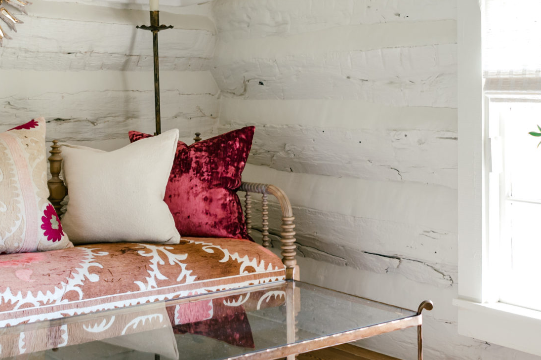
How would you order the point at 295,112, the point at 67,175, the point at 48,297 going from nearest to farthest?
1. the point at 48,297
2. the point at 67,175
3. the point at 295,112

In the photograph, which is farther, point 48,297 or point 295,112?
point 295,112

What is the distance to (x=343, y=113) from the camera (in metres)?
3.68

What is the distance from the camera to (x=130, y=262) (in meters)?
3.04

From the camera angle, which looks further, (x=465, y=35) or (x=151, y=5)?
(x=151, y=5)

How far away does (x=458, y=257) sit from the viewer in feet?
10.5

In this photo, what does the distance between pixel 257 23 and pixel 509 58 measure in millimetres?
1422

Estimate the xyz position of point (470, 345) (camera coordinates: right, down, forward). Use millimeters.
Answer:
(761, 630, 3248)

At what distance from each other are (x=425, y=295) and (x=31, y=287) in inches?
60.7

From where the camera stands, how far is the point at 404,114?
3.38 meters

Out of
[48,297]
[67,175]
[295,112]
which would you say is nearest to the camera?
[48,297]

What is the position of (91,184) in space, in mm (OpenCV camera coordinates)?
(-695, 18, 3262)

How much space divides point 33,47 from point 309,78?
1225mm

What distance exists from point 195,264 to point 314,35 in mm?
1208

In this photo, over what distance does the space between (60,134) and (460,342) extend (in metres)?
1.95

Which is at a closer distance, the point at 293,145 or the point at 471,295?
the point at 471,295

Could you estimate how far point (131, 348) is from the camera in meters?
2.06

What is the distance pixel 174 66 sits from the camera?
4.17 meters

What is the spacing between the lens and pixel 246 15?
13.2ft

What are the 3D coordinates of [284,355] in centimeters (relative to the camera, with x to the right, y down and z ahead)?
(3, 42, 201)

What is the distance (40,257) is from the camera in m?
2.99

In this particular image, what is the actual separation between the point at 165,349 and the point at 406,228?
1.63 m

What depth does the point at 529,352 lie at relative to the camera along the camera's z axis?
294 centimetres
